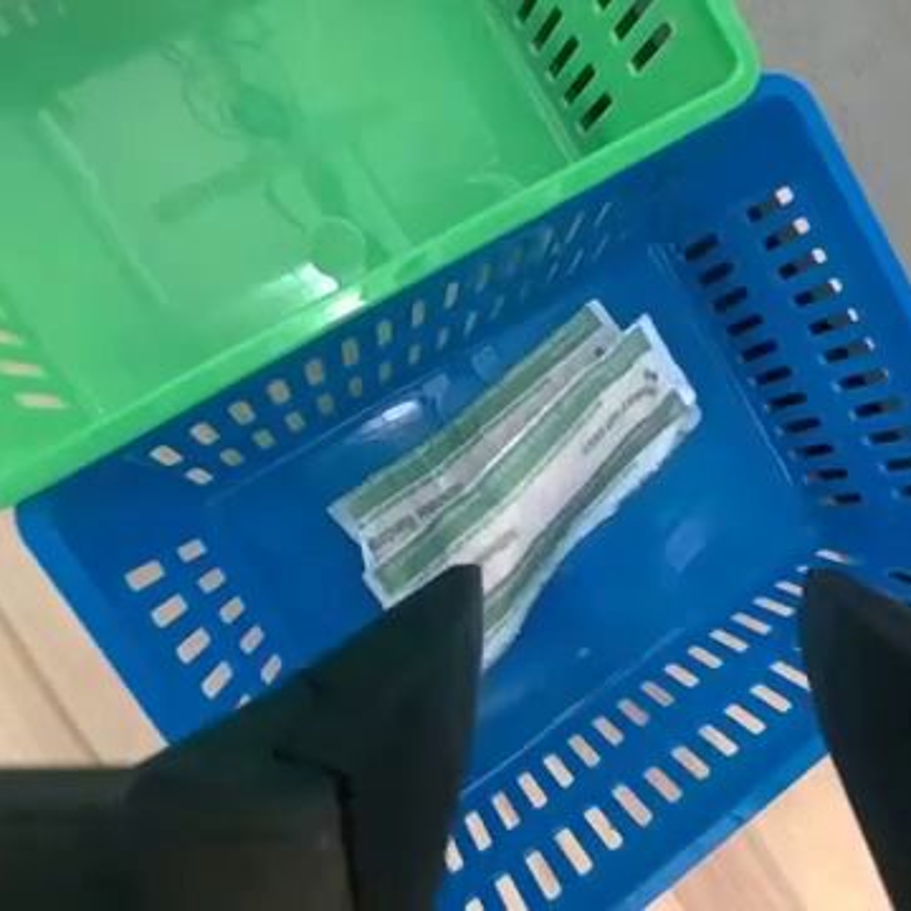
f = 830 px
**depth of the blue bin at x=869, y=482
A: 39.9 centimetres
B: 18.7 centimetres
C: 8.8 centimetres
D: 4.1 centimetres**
B

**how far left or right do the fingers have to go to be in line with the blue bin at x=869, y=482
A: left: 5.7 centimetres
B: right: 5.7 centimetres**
B

